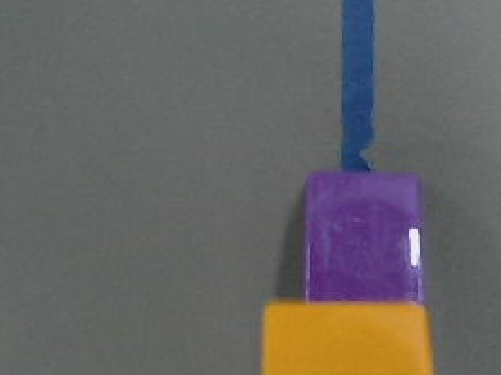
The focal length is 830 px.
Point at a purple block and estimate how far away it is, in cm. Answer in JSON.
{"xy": [364, 217], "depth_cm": 21.9}
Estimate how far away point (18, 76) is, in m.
0.259
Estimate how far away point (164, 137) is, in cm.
25.5
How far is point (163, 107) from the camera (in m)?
0.255
